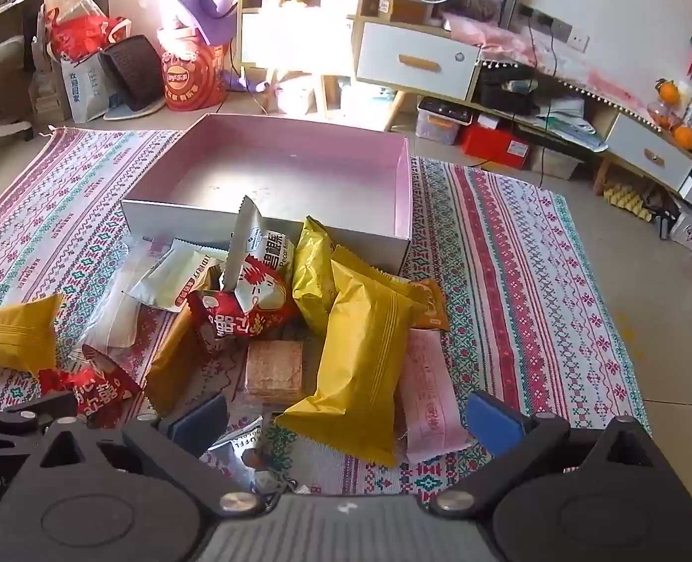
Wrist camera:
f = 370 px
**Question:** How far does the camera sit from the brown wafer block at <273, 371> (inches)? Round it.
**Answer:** 8

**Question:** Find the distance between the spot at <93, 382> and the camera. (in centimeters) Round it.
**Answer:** 18

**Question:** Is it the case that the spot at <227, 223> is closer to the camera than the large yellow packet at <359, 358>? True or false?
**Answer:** false

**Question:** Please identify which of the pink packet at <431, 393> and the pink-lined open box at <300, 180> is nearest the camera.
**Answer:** pink packet

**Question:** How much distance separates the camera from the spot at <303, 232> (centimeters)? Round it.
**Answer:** 26

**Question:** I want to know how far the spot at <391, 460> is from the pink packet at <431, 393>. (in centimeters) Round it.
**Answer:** 5

